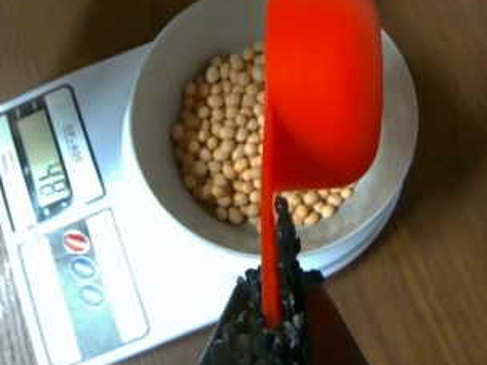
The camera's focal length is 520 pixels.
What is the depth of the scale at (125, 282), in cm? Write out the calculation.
Physical span: about 15.2 cm
Edge pixels: (53, 80), (160, 343)
Span in the image = sqrt((160 - 53)^2 + (343 - 80)^2) = 284 px
Depth = focal length * physical span / span in the image = 520 * 15.2 / 284 = 27.8 cm
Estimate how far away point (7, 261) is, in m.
0.287
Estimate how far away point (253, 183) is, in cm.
24.3
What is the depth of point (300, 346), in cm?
7.0
